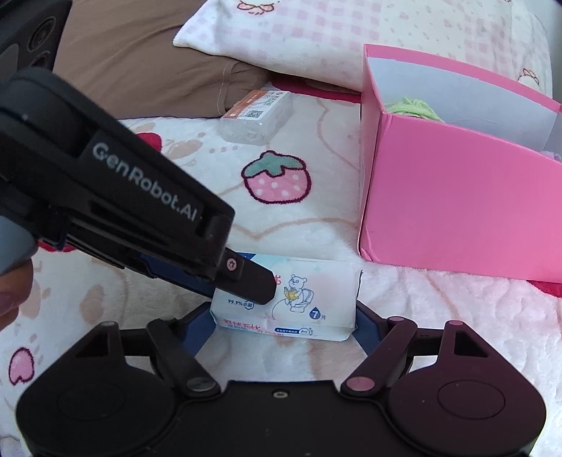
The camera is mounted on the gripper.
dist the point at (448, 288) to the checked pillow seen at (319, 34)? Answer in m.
approximately 0.333 metres

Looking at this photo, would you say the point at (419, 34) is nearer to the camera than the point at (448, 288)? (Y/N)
N

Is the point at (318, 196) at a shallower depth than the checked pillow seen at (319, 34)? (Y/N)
Y

